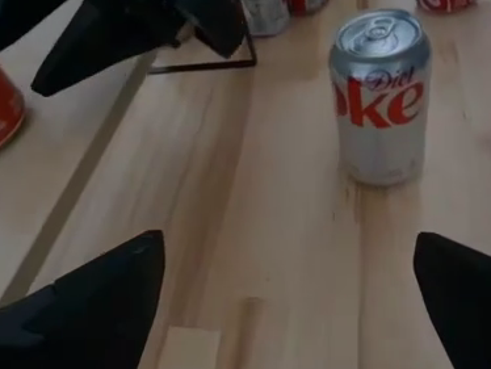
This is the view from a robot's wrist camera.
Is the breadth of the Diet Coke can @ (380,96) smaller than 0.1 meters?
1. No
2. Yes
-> 2
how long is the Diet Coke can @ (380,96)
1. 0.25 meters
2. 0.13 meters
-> 2
